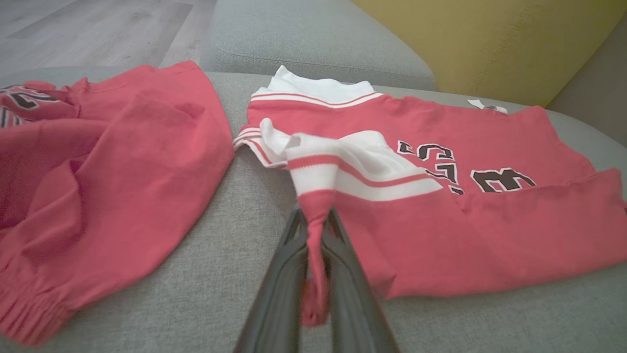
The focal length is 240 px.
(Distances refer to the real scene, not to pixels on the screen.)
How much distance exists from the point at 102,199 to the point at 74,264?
0.04m

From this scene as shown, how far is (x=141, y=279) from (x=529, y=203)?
293mm

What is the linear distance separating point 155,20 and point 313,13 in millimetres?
1373

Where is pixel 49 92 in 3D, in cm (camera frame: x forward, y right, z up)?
(15.4, -18.2, 6.5)

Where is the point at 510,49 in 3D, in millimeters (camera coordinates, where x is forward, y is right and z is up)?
(494, 424, 298)

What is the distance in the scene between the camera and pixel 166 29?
1.34 m

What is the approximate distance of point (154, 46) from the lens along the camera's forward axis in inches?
45.39

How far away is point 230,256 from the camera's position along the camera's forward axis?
13.8 centimetres

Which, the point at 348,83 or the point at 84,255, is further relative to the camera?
the point at 348,83

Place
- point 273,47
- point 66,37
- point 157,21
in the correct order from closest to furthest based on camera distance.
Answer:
1. point 273,47
2. point 66,37
3. point 157,21

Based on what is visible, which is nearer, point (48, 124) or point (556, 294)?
point (48, 124)

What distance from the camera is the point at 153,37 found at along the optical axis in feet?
4.03

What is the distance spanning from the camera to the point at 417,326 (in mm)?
133

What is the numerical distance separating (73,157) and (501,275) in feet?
0.85

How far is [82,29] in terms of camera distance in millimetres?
1163

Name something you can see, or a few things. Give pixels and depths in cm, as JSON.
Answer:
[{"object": "yellow cushion", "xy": [490, 44], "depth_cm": 51.0}]

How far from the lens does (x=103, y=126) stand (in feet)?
0.43

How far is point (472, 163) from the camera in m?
0.23
